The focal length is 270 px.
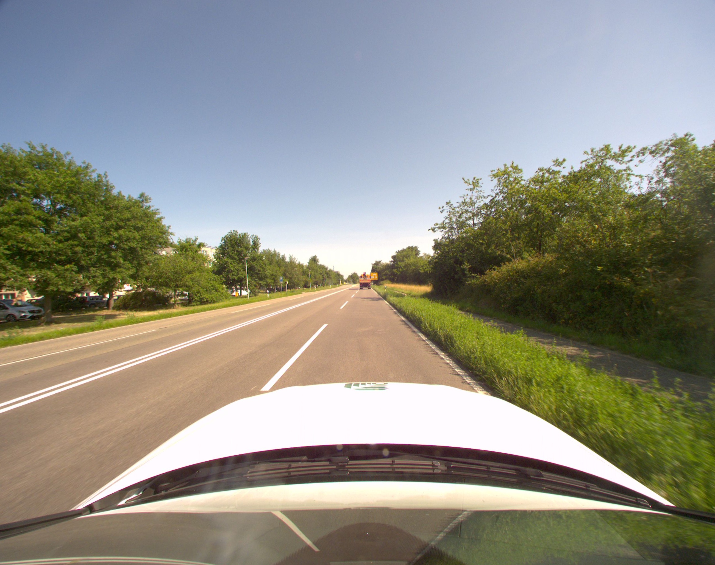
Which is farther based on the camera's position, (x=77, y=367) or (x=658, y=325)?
(x=658, y=325)

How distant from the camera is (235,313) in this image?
49.7 ft

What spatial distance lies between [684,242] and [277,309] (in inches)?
663

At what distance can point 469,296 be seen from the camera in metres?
17.1

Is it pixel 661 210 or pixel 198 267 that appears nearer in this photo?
pixel 661 210

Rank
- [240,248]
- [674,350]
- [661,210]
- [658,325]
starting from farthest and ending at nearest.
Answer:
[240,248] > [661,210] > [658,325] > [674,350]

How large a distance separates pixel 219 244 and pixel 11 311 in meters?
22.7

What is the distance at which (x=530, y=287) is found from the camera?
10.9m

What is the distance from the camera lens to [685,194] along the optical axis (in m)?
6.95

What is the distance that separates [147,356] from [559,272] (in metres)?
12.4

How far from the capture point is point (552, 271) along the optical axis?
33.4ft

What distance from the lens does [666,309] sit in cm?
552

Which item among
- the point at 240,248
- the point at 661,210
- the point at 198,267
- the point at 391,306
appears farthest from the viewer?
the point at 240,248

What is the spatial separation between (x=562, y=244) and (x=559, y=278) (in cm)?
161

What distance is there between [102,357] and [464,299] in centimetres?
1587

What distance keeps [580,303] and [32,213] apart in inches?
997

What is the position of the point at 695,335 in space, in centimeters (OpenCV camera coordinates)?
(630, 103, 505)

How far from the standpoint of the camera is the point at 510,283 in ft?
38.8

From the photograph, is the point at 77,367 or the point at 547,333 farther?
the point at 547,333

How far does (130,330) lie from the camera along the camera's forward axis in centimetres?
1041

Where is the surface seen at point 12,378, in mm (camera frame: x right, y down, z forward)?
(-6149, 1689, 4696)

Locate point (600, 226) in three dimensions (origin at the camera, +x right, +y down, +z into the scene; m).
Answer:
(7.29, -1.64, 8.18)

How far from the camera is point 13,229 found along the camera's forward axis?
1441cm
